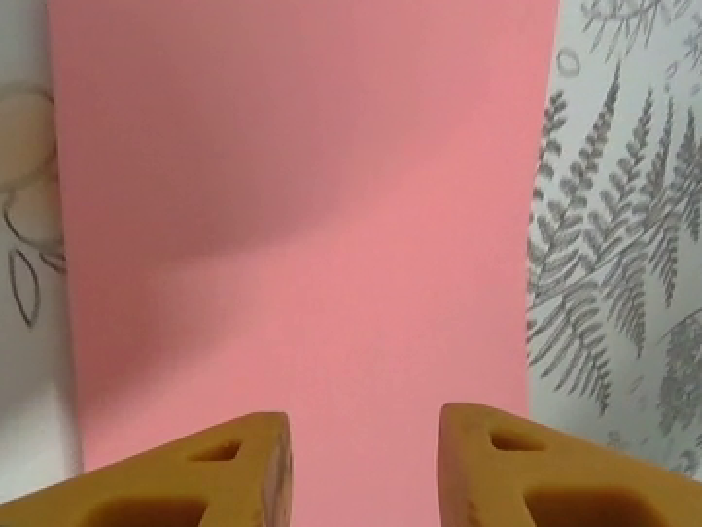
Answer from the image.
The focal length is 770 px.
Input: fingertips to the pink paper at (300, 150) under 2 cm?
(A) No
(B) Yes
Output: A
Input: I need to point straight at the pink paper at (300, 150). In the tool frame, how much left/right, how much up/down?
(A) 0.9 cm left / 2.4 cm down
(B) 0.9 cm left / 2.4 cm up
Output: B
